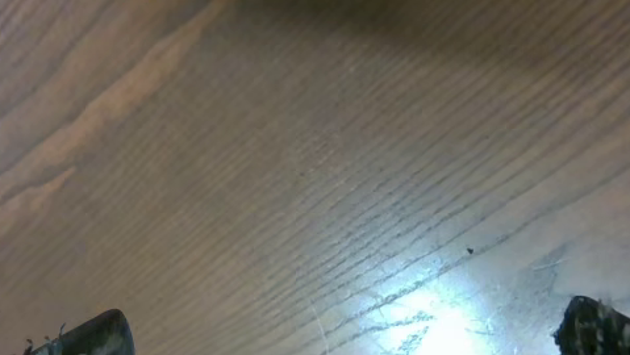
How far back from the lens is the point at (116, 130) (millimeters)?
Roughly 237mm
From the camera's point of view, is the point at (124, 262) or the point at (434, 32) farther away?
The point at (124, 262)
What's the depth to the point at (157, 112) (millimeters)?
Roughly 229mm
